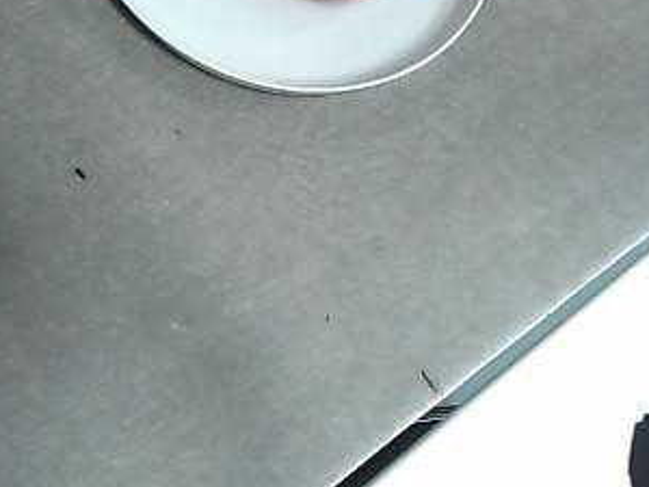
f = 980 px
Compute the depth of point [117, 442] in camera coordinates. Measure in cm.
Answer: 35.3 cm.
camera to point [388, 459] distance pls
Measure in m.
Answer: 0.375 m.
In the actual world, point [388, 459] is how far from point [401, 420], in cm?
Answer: 1.6 cm.
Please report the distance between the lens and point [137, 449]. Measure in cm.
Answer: 35.3 cm.
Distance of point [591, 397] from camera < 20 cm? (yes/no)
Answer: No.
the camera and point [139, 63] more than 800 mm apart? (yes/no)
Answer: No.
